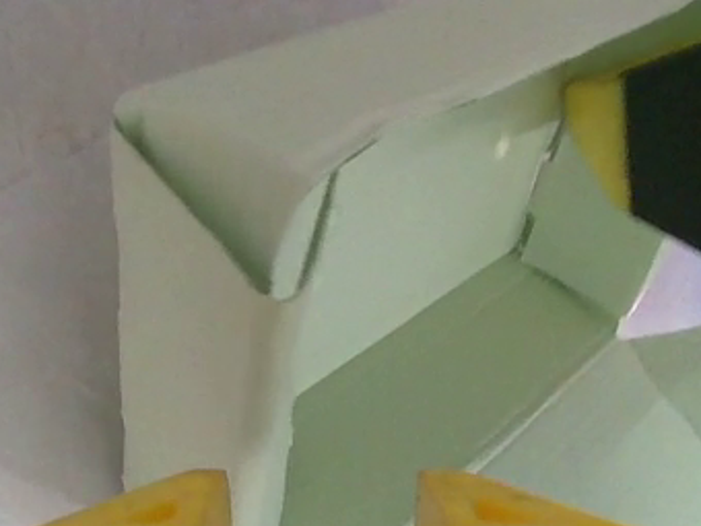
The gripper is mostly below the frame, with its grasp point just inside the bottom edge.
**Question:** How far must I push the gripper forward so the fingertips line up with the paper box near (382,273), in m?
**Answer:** 0.109

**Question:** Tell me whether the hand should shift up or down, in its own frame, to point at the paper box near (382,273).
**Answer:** down

